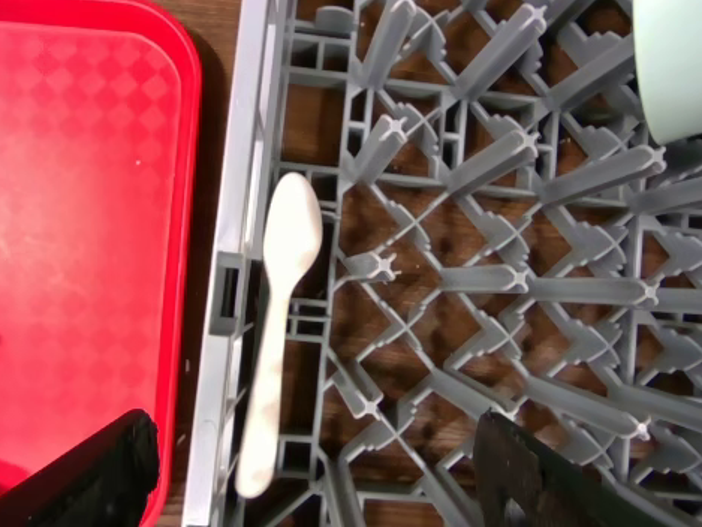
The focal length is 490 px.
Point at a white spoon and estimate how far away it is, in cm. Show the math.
Pixel: (277, 318)
Edges: (245, 498), (304, 177)
Size in pixels = sqrt((304 - 245)**2 + (498 - 177)**2) = 326 px
True size ~ 15.9 cm
Distance = focal length * true size / size in pixels = 490 * 15.9 / 326 = 23.9 cm
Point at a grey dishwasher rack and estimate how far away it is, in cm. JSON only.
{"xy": [514, 289], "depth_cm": 19.0}
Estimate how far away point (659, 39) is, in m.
0.187
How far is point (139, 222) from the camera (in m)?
0.270
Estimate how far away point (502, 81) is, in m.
0.280
